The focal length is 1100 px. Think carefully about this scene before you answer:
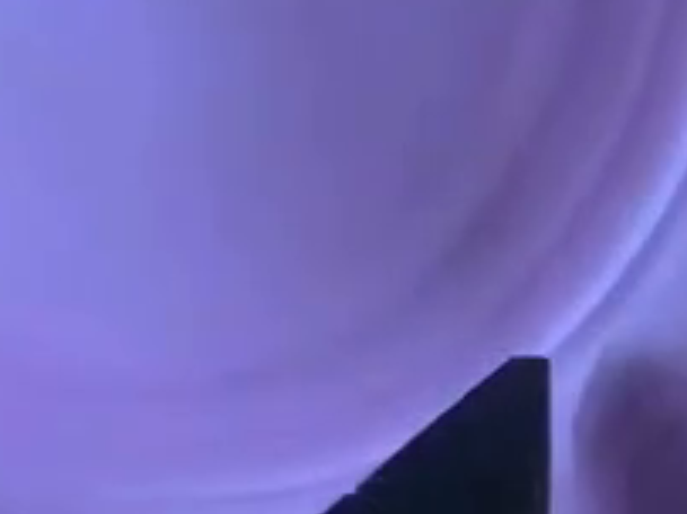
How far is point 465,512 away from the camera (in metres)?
0.073

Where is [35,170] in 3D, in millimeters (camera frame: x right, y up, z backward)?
(-33, 10, -131)

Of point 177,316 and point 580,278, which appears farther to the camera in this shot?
point 177,316

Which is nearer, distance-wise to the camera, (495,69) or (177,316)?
(495,69)

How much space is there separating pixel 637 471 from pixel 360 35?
0.161ft

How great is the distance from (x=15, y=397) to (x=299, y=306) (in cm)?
4.3

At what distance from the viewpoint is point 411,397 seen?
0.121 metres

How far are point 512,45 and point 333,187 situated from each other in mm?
25

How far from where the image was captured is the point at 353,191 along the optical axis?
115mm

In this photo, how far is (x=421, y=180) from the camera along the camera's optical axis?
0.364 feet

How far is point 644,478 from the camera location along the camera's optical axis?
0.092 m

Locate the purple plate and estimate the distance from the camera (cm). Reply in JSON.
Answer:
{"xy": [167, 42], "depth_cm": 11.8}

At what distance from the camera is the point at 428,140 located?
0.109 m

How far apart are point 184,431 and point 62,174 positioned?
0.033 m

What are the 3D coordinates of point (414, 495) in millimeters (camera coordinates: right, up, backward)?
(5, -16, -76)

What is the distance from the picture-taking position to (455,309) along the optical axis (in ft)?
0.376

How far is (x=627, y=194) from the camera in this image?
10.1 centimetres
